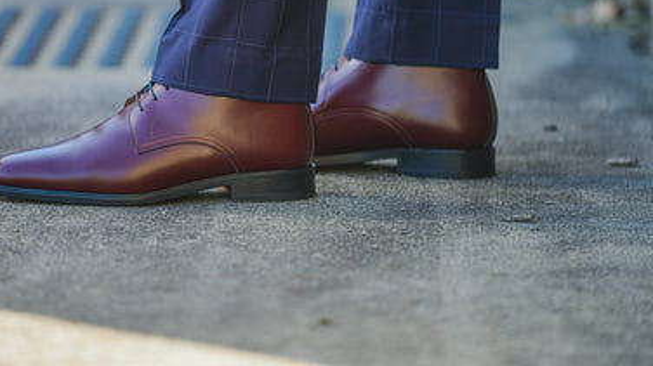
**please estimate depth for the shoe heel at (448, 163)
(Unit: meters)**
1.5 meters

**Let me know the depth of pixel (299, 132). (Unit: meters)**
1.4 meters

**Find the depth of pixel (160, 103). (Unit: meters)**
1.4 meters

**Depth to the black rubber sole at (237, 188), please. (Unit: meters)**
1.4 meters

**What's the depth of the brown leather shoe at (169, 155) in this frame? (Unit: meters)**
1.4 meters

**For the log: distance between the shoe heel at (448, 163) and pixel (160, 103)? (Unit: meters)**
0.3 meters

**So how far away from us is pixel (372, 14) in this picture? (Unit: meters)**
1.6 meters

